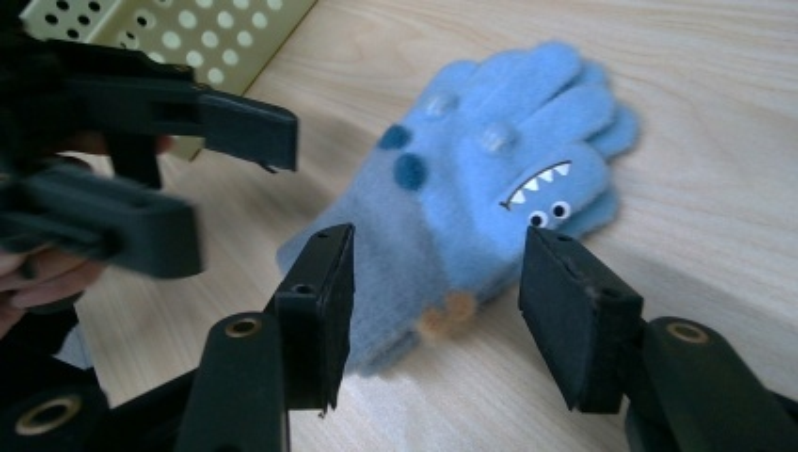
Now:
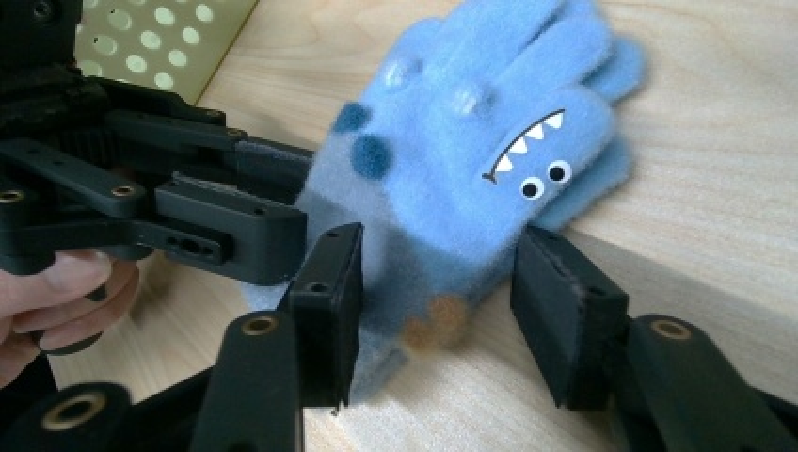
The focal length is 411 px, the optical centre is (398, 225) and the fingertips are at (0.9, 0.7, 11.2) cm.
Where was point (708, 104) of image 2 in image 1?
[681, 169]
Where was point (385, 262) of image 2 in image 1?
[411, 259]
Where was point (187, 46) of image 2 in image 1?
[240, 47]
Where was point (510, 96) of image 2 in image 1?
[529, 142]
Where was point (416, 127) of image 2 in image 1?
[450, 153]
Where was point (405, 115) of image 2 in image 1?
[442, 142]
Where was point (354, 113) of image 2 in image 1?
[399, 135]
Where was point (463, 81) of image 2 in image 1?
[493, 124]
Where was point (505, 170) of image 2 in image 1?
[518, 202]
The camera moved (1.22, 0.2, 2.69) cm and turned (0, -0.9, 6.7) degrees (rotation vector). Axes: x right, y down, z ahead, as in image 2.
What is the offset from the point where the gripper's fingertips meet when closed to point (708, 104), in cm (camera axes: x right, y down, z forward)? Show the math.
Same point in image 1: (681, 169)
Lens distortion: small
Corrected for the turn = (681, 169) rotated by (0, 0.9, -6.7) degrees = (682, 135)
Shift in y = 135 - 104 = 31 px
Pixels from centre = 135 - 225 = -90 px
Depth = (focal length × move down - pixels from centre × move ahead) / shift = (411 × 0.2 - (-90) × 2.69) / 31 = (82.2 - (-242.1)) / 31 = 324.3 / 31 = 10.5 cm
Right of the camera = (x - centre x) × depth / focal length = (708 - 398) × 10.5 / 411 = 7.9 cm
Down from the camera = (y - centre y) × depth / focal length = (104 - 225) × 10.5 / 411 = -3.1 cm
Offset = (right, down, depth) - fingertips = (7.9, -3.1, 10.5) - (0.9, 0.7, 11.2) = (7.0, -3.8, -0.7) cm
Between the fingers? no
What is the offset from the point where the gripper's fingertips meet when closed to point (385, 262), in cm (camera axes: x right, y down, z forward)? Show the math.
Same point in image 1: (411, 259)
Lens distortion: small
Corrected for the turn = (411, 259) rotated by (0, 0.9, -6.7) degrees = (421, 257)
Shift in x = 421 - 385 = 36 px
Pixels from centre = 421 - 398 = 23 px
Depth = (focal length × move right - pixels from centre × move ahead) / shift = (411 × 1.22 - 23 × 2.69) / 36 = (501.42 - 61.87) / 36 = 439.55 / 36 = 12.2 cm
Right of the camera = (x - centre x) × depth / focal length = (385 - 398) × 12.2 / 411 = -0.4 cm
Down from the camera = (y - centre y) × depth / focal length = (262 - 225) × 12.2 / 411 = 1.1 cm
Offset = (right, down, depth) - fingertips = (-0.4, 1.1, 12.2) - (0.9, 0.7, 11.2) = (-1.3, 0.4, 1.0) cm
Between the fingers? maybe
